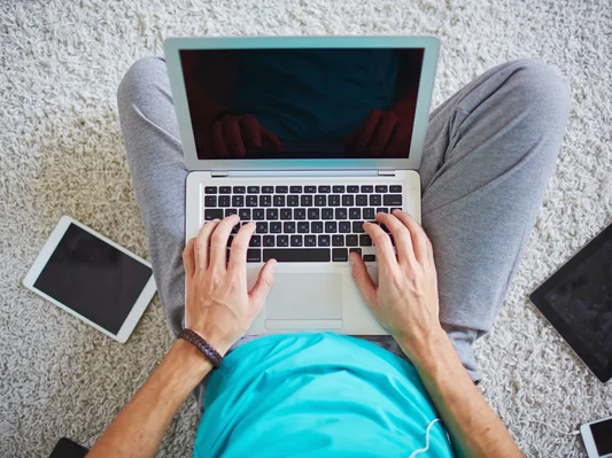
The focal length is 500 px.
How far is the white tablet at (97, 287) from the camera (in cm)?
100.0
